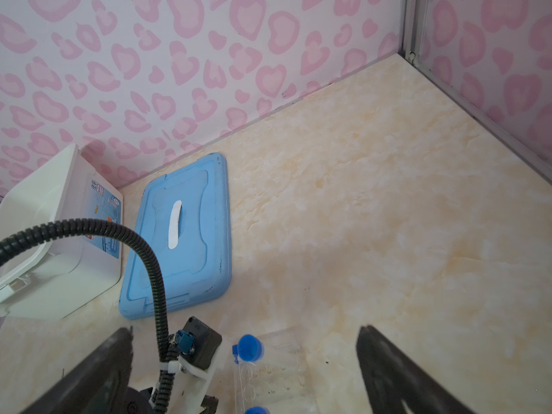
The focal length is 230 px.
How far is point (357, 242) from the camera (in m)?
0.333
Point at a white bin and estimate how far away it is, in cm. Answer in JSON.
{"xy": [58, 275], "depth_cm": 41.0}
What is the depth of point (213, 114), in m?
0.601
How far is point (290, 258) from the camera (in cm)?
36.4
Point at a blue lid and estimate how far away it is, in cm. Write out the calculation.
Location: (251, 350)
Edges: (237, 348), (263, 348)
Size in the image = 263 - 237 = 26 px
Physical size: about 1.9 cm
Depth = focal length * physical size / size in the image = 230 * 1.9 / 26 = 16.8 cm
